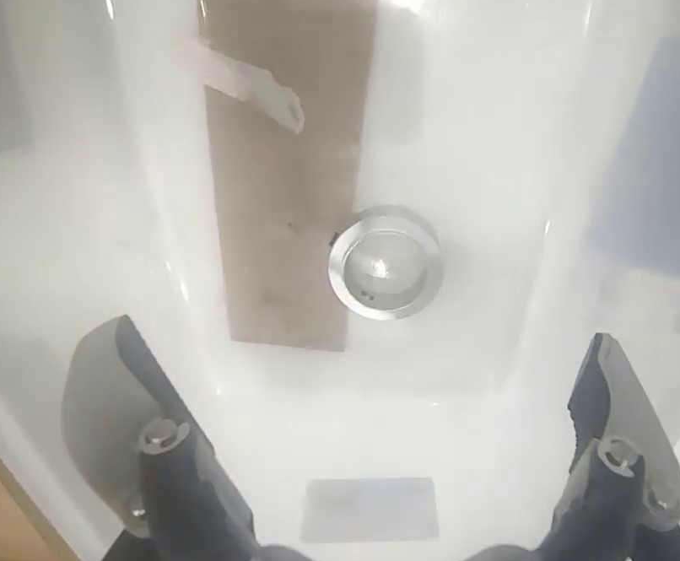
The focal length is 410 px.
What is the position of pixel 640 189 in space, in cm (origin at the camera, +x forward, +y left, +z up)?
(15.5, -12.5, 3.9)

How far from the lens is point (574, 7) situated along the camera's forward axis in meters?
0.14

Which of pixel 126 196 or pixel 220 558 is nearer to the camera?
pixel 220 558

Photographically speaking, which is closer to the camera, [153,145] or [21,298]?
[153,145]

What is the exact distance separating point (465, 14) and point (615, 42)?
56 millimetres

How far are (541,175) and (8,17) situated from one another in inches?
8.48

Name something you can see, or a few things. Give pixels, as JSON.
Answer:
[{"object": "round metal ring", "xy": [384, 265]}, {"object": "clear bin", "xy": [514, 42]}]

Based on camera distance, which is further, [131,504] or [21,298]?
[21,298]

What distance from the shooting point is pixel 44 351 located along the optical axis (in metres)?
0.25

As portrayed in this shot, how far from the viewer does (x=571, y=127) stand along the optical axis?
0.501ft

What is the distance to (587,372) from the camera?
0.325 feet

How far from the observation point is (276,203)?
18.8 cm

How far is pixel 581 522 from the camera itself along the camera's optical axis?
0.06 meters

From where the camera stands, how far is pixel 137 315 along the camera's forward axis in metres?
0.23

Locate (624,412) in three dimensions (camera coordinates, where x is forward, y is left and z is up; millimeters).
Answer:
(83, -67, -31)

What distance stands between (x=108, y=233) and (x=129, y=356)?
0.13m

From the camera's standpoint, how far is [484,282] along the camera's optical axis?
0.19 meters

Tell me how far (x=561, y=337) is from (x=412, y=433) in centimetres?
10.6
